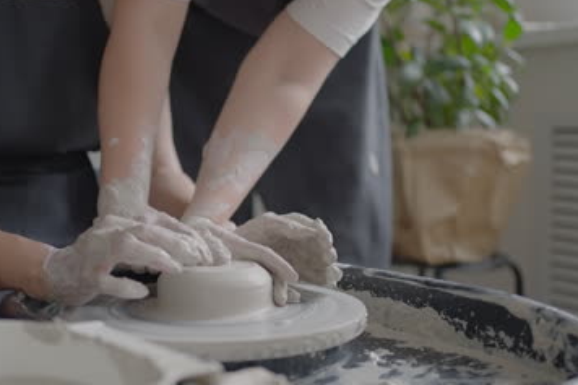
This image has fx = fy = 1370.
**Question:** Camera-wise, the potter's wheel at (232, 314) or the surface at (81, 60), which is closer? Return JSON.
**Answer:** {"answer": "potter's wheel at (232, 314)"}

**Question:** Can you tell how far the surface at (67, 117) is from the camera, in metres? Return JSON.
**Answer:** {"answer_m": 1.81}

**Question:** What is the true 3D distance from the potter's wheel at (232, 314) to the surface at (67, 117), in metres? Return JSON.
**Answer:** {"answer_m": 0.57}

